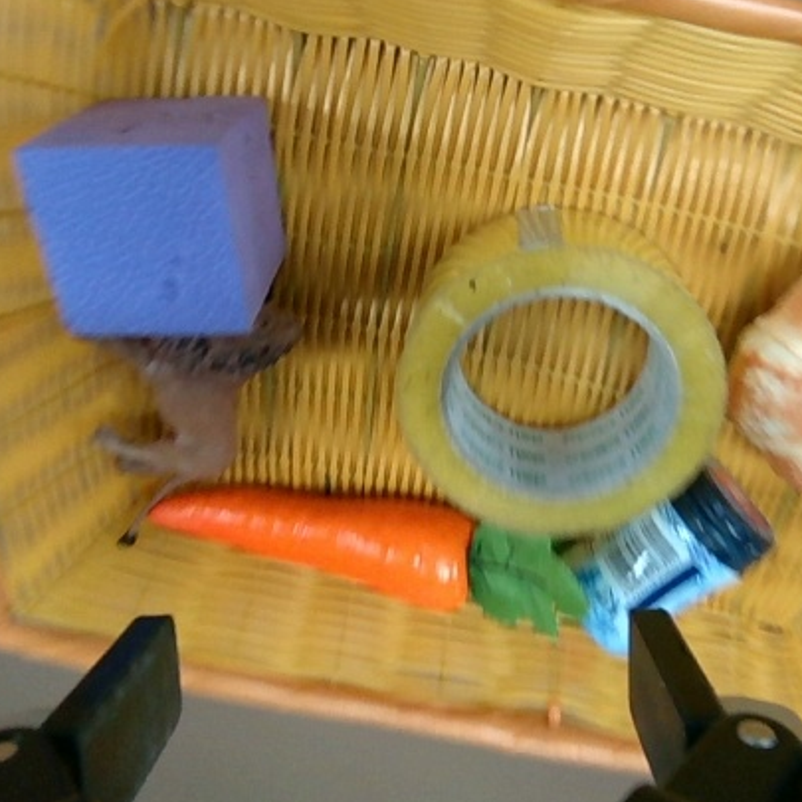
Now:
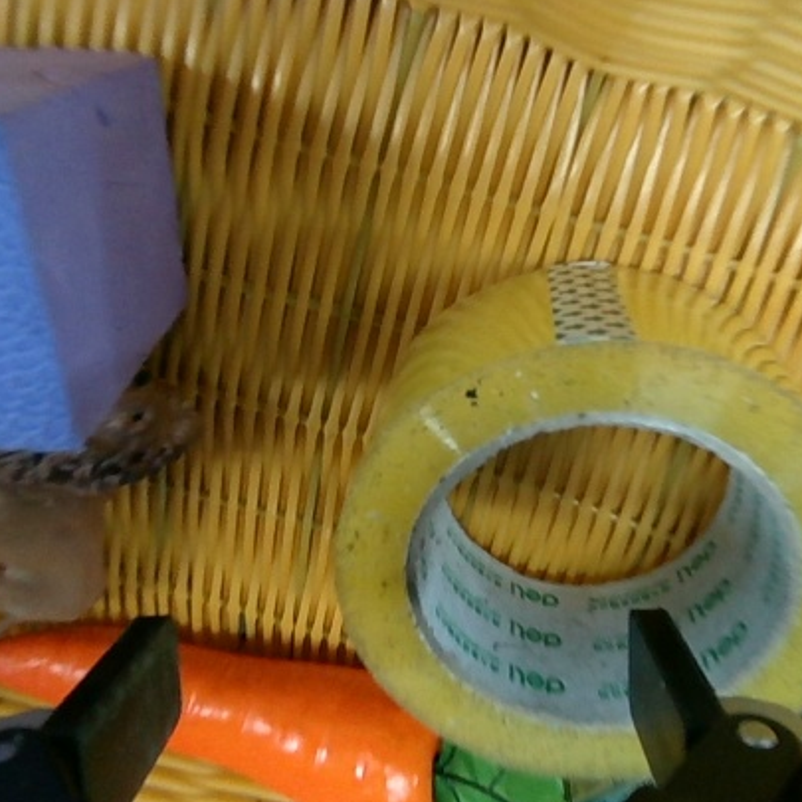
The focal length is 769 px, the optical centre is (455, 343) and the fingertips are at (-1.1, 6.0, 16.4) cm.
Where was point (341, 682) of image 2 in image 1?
[401, 504]
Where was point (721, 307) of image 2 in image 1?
[631, 230]
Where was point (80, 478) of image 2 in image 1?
[229, 367]
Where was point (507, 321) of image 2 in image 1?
[491, 241]
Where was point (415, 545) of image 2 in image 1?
[445, 386]
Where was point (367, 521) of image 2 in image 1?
[415, 369]
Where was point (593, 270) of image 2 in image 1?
[546, 211]
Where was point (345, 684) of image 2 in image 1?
[403, 505]
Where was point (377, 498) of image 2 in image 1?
[421, 354]
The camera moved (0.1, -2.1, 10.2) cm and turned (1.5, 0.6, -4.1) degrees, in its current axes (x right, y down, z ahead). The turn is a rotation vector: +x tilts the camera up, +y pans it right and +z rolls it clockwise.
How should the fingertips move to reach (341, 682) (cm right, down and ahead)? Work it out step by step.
In image 1: (401, 504)
Lens distortion: small
Without the rotation = (401, 504) rotated by (-1.5, -0.6, 4.1) degrees = (380, 521)
Parallax in y = 521 - 682 = -161 px
Pixels from centre = 521 - 343 = 178 px
Depth = (focal length * move down - pixels from centre * move ahead) / parallax = (769 * (-2.1) - 178 * 10.2) / (-161) = (-1614.9 - 1815.6) / (-161) = -3430.5 / (-161) = 21.3 cm
Right of the camera = (x - centre x) * depth / focal length = (341 - 455) * 21.3 / 769 = -3.2 cm
Down from the camera = (y - centre y) * depth / focal length = (682 - 343) * 21.3 / 769 = 9.4 cm
Offset = (right, down, depth) - fingertips = (-3.2, 9.4, 21.3) - (-1.1, 6.0, 16.4) = (-2.1, 3.4, 4.9) cm
Between the fingers? no
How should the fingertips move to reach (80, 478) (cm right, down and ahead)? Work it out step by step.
In image 1: (229, 367)
Lens distortion: small
Without the rotation = (229, 367) rotated by (-1.5, -0.6, 4.1) degrees = (218, 371)
Parallax in x = 218 - 80 = 138 px
Pixels from centre = 218 - 455 = -237 px
Depth = (focal length * move right - pixels from centre * move ahead) / parallax = (769 * 0.1 - (-237) * 10.2) / 138 = (76.9 - (-2417.4)) / 138 = 2494.3 / 138 = 18.1 cm
Right of the camera = (x - centre x) * depth / focal length = (80 - 455) * 18.1 / 769 = -8.8 cm
Down from the camera = (y - centre y) * depth / focal length = (478 - 343) * 18.1 / 769 = 3.2 cm
Offset = (right, down, depth) - fingertips = (-8.8, 3.2, 18.1) - (-1.1, 6.0, 16.4) = (-7.7, -2.8, 1.7) cm
Between the fingers? no
